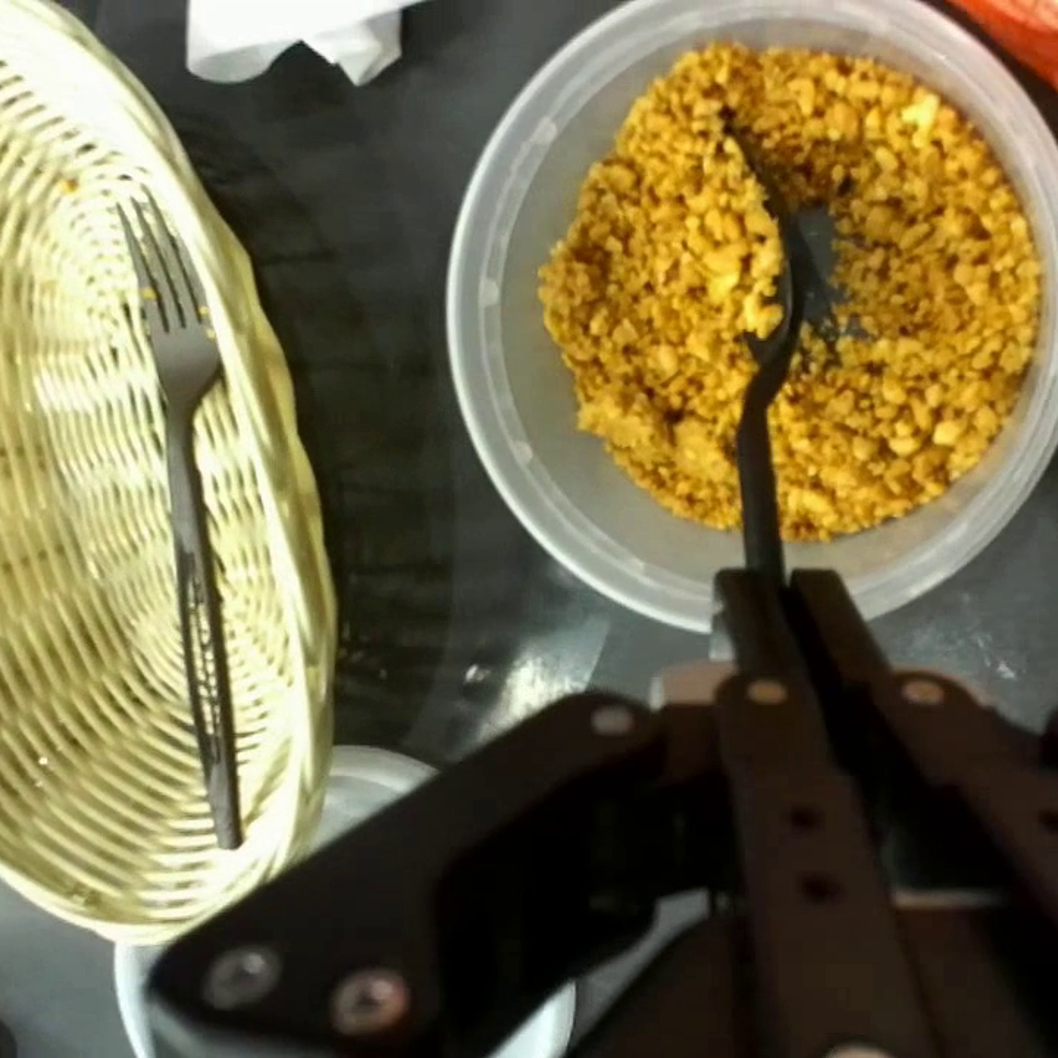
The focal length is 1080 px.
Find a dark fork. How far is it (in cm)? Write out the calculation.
Pixel: (175, 313)
Opposite edges: (158, 210), (236, 750)
Size in the image = sqrt((236 - 158)**2 + (750 - 210)**2) = 546 px
Actual size ~ 14.3 cm
Depth = focal length * actual size / size in the image = 1080 * 14.3 / 546 = 28.3 cm
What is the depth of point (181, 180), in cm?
22.4
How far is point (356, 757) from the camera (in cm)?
30.4
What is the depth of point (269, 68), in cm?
27.0
